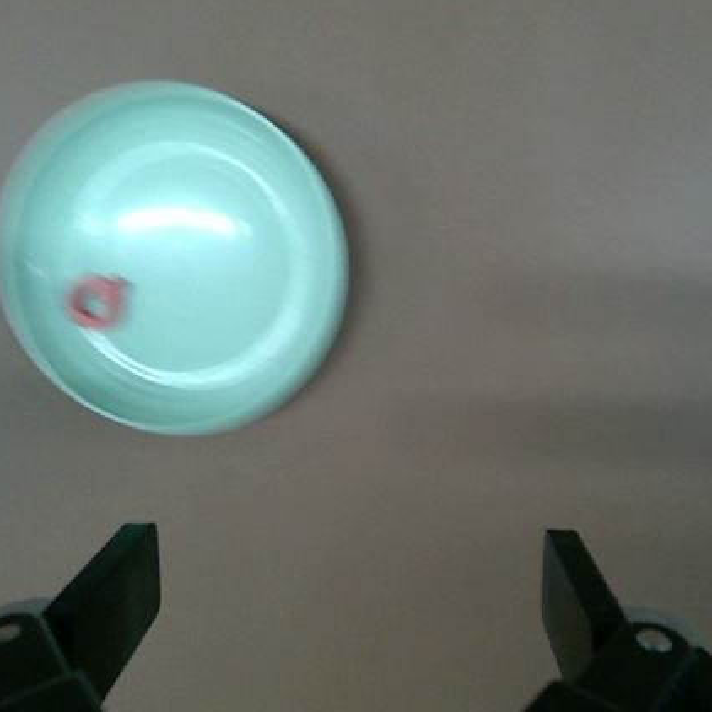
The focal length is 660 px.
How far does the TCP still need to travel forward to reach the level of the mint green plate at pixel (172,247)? For the fingertips to be even with the mint green plate, the arm must advance 240 millimetres.
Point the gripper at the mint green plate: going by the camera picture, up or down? Going by the hand-eye camera, the hand must shift toward the mint green plate up.
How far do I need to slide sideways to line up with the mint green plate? Measured left/right from the fingertips, the mint green plate sits 124 millimetres left.
